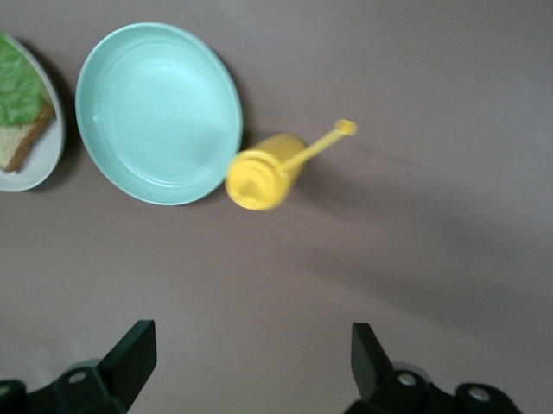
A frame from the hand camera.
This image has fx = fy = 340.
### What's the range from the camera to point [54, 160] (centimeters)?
Roughly 41.7 cm from the viewpoint.

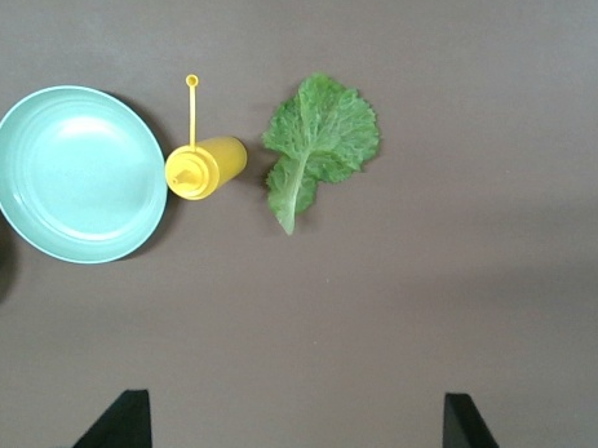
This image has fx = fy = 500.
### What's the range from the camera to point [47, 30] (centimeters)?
Roughly 56.2 cm from the viewpoint.

